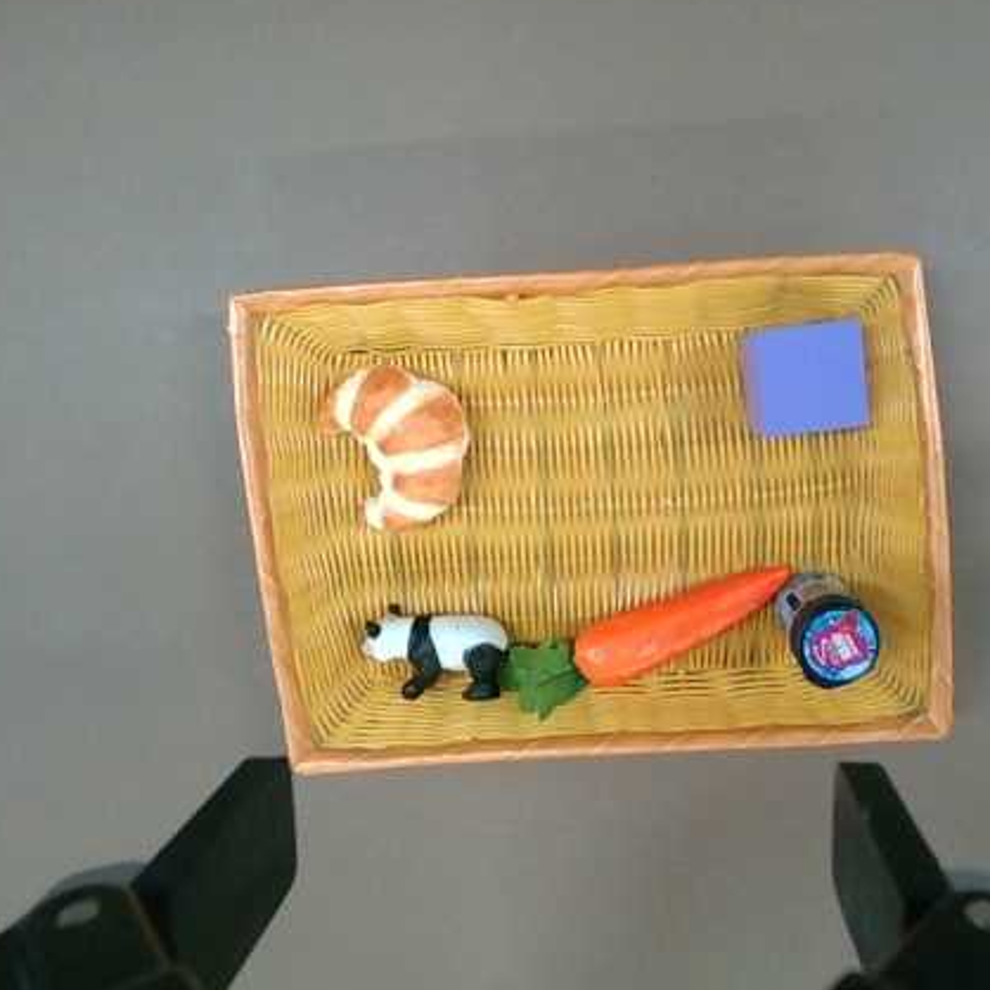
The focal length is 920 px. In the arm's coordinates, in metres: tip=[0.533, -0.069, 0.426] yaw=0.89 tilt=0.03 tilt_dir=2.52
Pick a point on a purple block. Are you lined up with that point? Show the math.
Purple block: at (806, 370)
Where the gripper would land: (607, 527)
Offset right in the image ≈ 0.116 m
Offset up in the image ≈ 0.094 m
Image right, in the arm's axes = (cos(yaw), sin(yaw)) = (cos(0.89), sin(0.89)) = (0.629, 0.777)
Image up, in the arm's axes = (-sin(yaw), cos(yaw)) = (-0.777, 0.629)
Move = offset right × image right + offset up × image up = 0.116 × (0.629, 0.777) + 0.094 × (-0.777, 0.629) = (0.000, 0.149) m
Target = tip + move = (0.533, -0.069) + (0.000, 0.149) = (0.533, 0.080) m
Distance to move = √(0.000² + 0.149²) = 0.149 m
Lined up (within 0.02 m)? 0.149 ≥ 0.02, so no
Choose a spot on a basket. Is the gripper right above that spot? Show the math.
Basket: at (621, 484)
Where the gripper would land: (607, 527)
Offset right in the image ≈ 0.010 m
Offset up in the image ≈ 0.027 m
Image right, in the arm's axes = (cos(yaw), sin(yaw)) = (cos(0.89), sin(0.89)) = (0.629, 0.777)
Image up, in the arm's axes = (-sin(yaw), cos(yaw)) = (-0.777, 0.629)
Move = offset right × image right + offset up × image up = 0.010 × (0.629, 0.777) + 0.027 × (-0.777, 0.629) = (-0.015, 0.025) m
Target = tip + move = (0.533, -0.069) + (-0.015, 0.025) = (0.518, -0.044) m
Distance to move = √((-0.015)² + 0.025²) = 0.029 m
Lined up (within 0.02 m)? 0.029 ≥ 0.02, so no
